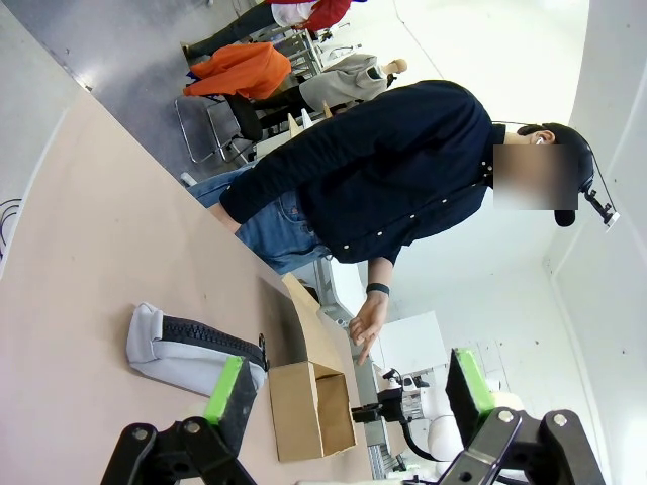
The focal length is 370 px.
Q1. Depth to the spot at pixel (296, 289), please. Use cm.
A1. About 79.4 cm.

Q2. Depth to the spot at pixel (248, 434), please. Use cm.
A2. About 52.9 cm.

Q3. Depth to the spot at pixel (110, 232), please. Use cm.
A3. About 38.7 cm.

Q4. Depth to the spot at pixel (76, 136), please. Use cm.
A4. About 35.5 cm.

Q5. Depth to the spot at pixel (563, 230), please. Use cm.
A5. About 270.5 cm.

